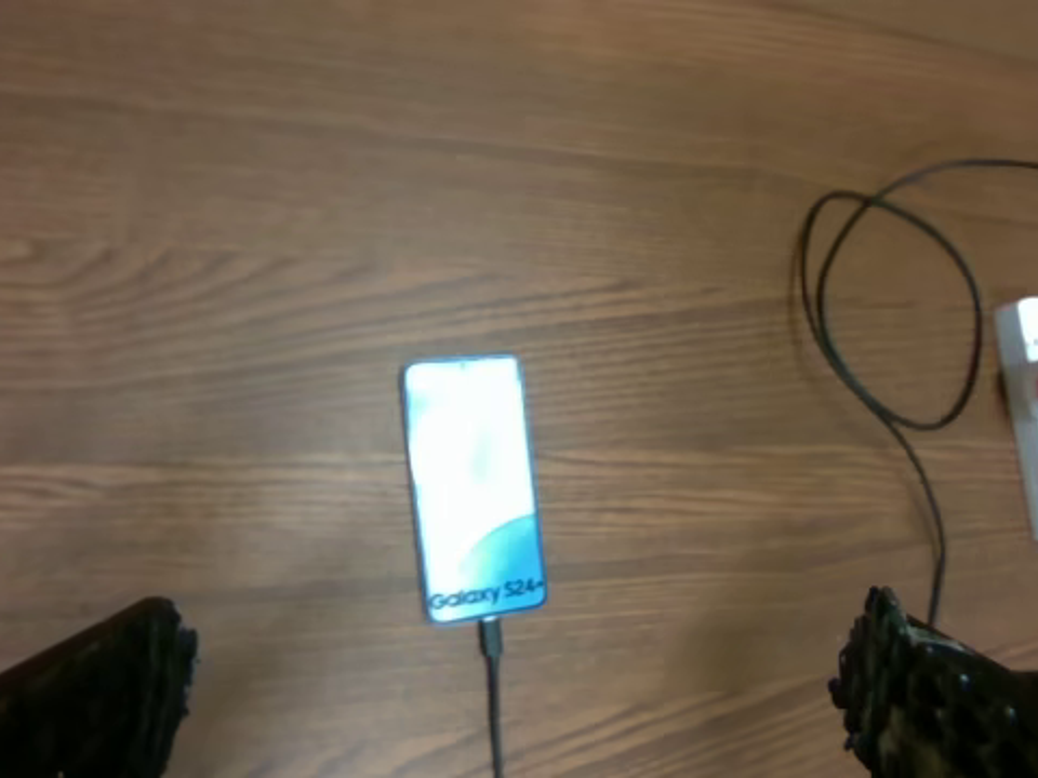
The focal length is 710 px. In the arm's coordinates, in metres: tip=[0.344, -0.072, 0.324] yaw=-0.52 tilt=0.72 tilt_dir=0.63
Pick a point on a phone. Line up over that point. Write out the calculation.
Phone: at (461, 390)
Spot straight below the gripper: (325, 551)
Offset right in the image ≈ 0.075 m
Offset up in the image ≈ 0.098 m
Image right, in the arm's axes = (cos(yaw), sin(yaw)) = (cos(-0.52), sin(-0.52)) = (0.868, -0.497)
Image up, in the arm's axes = (-sin(yaw), cos(yaw)) = (0.497, 0.868)
Move = offset right × image right + offset up × image up = 0.075 × (0.868, -0.497) + 0.098 × (0.497, 0.868) = (0.114, 0.048) m
Target = tip + move = (0.344, -0.072) + (0.114, 0.048) = (0.458, -0.024) m
Length of the move = √(0.114² + 0.048²) = 0.124 m
Lined up to begin with (within 0.02 m)? 0.124 ≥ 0.02, so no
